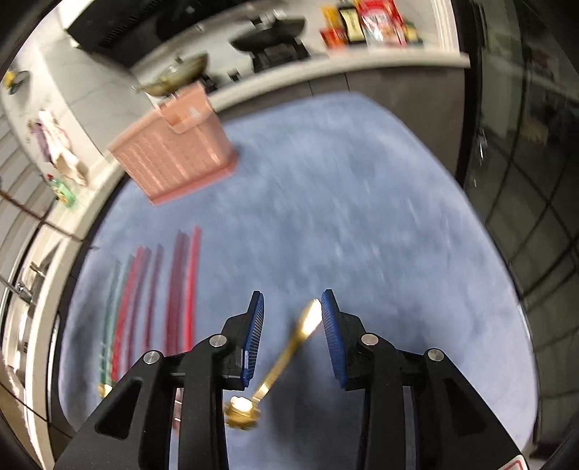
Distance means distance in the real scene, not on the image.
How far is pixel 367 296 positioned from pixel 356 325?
3.22 inches

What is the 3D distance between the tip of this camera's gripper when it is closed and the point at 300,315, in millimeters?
46

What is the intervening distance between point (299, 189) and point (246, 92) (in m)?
0.51

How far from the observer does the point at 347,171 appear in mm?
252

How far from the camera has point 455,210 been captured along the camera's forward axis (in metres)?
0.18

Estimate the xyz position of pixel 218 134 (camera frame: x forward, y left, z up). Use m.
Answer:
(0.291, 0.108, 0.160)

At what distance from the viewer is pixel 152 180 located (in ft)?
1.03

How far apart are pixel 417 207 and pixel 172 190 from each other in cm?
36.0

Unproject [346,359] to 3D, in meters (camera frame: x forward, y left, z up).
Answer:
(0.070, -0.020, -0.041)

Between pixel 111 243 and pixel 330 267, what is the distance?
426 mm

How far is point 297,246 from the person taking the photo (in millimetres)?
209

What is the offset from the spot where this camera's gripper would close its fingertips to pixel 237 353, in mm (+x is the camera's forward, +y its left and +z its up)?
(-56, 20, -4)

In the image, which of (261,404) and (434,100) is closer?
(261,404)

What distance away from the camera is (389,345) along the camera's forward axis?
0.226ft

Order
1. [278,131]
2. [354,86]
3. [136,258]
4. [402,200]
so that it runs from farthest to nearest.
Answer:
[354,86] > [278,131] > [136,258] > [402,200]

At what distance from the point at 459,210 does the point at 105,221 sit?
0.69m

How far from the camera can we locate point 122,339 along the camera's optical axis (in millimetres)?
201

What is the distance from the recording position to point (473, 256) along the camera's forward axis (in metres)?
0.15

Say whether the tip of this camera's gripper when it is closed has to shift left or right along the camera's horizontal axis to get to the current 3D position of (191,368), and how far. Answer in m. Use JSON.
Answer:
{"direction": "left", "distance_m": 0.034}

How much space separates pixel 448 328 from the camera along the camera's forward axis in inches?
4.97

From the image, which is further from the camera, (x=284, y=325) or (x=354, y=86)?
(x=354, y=86)

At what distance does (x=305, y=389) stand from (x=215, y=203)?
250 mm

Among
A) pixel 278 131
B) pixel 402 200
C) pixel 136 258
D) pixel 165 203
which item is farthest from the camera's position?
pixel 278 131

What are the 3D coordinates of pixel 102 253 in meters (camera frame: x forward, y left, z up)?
(0.338, 0.386, -0.022)

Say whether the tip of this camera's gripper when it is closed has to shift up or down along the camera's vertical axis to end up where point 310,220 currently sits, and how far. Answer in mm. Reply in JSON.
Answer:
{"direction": "up", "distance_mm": 59}

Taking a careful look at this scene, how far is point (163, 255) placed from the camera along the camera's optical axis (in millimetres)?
264
